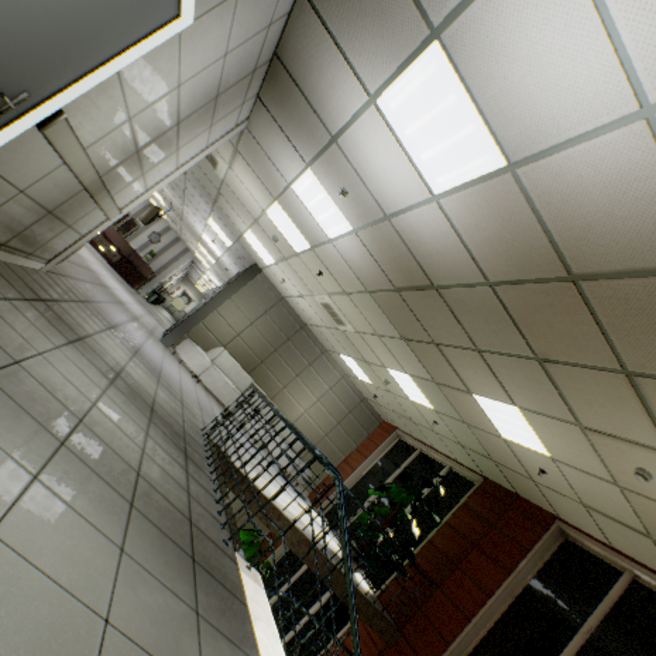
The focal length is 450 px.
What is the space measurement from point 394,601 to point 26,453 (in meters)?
8.24

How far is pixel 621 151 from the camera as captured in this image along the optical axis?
252 centimetres

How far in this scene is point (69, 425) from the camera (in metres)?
2.68

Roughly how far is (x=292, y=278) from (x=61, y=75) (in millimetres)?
8083

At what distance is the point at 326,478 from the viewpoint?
532 inches

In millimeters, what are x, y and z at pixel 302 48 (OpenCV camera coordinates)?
(-221, -2536, 4236)

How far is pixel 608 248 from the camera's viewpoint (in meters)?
3.02

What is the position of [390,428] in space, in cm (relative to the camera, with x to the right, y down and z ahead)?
(191, 307, 1353)

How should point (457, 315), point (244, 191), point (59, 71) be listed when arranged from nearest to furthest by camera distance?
1. point (59, 71)
2. point (457, 315)
3. point (244, 191)

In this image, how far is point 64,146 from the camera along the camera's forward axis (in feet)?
10.5

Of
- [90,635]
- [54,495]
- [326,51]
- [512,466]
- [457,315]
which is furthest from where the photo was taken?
[512,466]

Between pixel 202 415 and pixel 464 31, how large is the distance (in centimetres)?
669

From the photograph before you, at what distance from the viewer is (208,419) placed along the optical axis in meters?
7.97

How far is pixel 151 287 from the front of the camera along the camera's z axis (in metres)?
23.0

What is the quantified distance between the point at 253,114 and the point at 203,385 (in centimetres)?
801

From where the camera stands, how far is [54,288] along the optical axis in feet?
18.1

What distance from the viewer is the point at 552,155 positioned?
289cm

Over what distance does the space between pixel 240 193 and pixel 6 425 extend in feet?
25.2

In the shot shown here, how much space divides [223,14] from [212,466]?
4.28 m

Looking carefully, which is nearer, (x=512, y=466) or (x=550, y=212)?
(x=550, y=212)

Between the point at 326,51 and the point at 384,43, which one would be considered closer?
the point at 384,43

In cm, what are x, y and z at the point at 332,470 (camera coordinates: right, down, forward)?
(4, 113, 352)

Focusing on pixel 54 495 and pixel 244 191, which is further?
pixel 244 191
